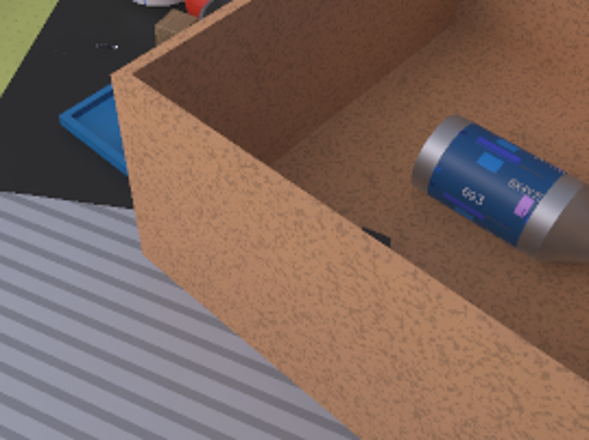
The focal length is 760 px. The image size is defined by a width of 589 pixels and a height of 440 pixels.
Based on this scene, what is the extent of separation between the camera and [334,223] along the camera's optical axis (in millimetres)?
357

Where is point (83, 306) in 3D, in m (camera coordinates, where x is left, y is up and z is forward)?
(0.148, -0.061, 0.523)

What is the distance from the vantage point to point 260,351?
50.1 cm

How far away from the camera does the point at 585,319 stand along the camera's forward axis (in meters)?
0.530

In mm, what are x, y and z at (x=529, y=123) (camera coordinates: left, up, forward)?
(-195, 82, 653)

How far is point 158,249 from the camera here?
52.3 cm

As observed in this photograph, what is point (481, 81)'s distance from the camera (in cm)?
68.5

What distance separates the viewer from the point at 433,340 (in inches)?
13.90

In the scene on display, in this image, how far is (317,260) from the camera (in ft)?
1.253

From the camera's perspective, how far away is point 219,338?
51.2cm

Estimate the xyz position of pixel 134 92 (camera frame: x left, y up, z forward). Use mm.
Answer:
(89, 71, 413)

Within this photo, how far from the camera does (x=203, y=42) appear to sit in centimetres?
45.6
